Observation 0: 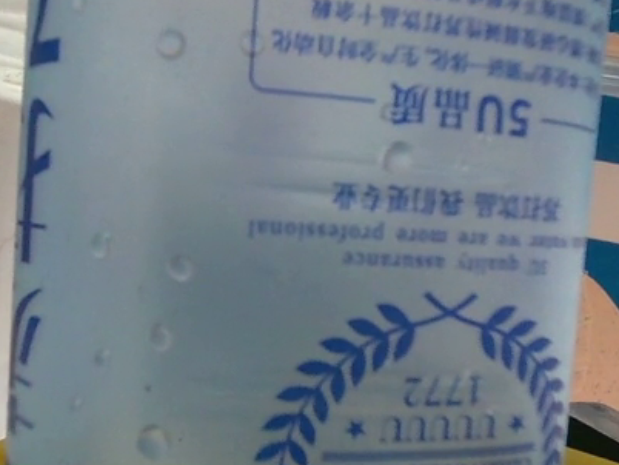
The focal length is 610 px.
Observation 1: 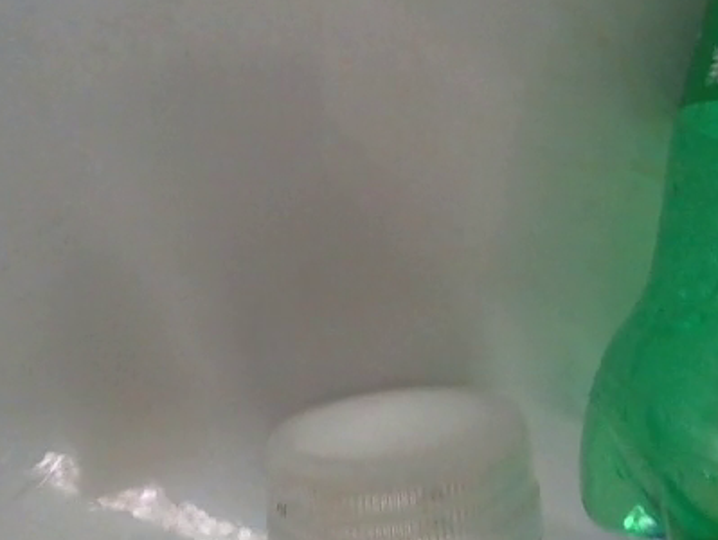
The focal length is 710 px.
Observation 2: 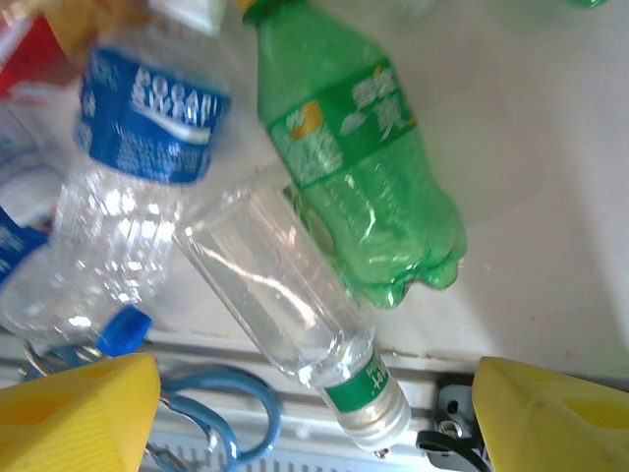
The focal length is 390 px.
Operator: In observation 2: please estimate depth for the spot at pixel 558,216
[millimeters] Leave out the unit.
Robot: 203
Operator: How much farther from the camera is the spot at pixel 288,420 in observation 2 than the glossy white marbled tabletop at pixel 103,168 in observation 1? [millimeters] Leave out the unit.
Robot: 162
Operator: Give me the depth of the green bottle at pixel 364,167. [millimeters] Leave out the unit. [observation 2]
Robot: 152
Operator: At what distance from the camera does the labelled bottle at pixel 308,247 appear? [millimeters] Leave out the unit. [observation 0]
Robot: 55
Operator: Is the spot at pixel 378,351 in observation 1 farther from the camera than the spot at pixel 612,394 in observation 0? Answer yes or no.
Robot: No.
